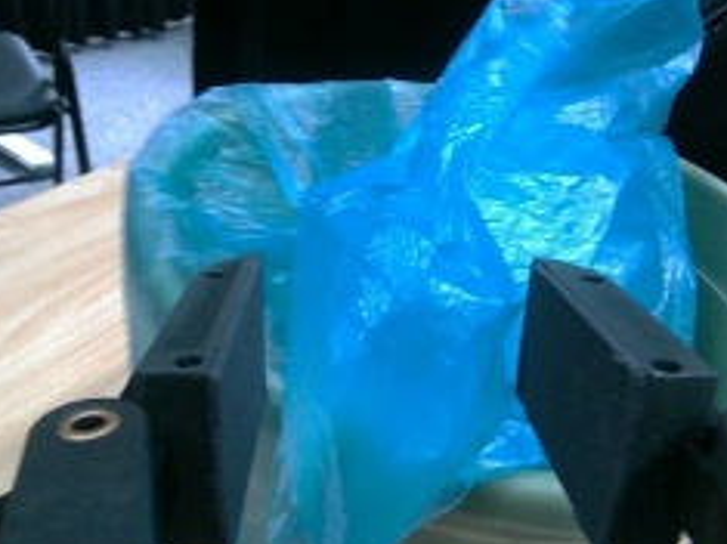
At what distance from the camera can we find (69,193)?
21.85 inches

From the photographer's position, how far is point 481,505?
143mm

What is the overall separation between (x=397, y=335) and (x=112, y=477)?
77 millimetres

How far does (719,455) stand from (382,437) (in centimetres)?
6.7

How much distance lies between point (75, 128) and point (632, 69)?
43.74 inches

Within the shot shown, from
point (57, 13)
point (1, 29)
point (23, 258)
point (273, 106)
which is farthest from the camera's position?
point (1, 29)

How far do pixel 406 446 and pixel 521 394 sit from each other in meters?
0.026

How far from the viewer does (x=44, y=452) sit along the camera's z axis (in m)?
0.064

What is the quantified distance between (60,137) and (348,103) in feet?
3.996

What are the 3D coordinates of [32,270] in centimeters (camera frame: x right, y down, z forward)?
(-23.6, -0.1, 46.7)

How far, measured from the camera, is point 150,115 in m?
2.045

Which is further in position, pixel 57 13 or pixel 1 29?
pixel 1 29

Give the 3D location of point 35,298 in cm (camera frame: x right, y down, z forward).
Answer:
(-22.2, 1.8, 44.4)

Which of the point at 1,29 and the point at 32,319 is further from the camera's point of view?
the point at 1,29

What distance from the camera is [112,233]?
1.698 feet

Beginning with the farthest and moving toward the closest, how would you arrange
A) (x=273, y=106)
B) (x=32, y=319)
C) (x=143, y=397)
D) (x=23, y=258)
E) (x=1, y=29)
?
(x=1, y=29), (x=23, y=258), (x=32, y=319), (x=273, y=106), (x=143, y=397)

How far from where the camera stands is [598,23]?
211 millimetres

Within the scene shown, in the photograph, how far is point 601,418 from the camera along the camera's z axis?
83 millimetres

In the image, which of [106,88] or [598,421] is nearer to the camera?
[598,421]

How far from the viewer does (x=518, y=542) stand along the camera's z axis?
0.152m

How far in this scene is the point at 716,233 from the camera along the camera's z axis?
26.3 cm

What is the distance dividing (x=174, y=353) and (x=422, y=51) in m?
1.464

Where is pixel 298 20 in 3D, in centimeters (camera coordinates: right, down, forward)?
(-15.0, -57.4, 154.0)
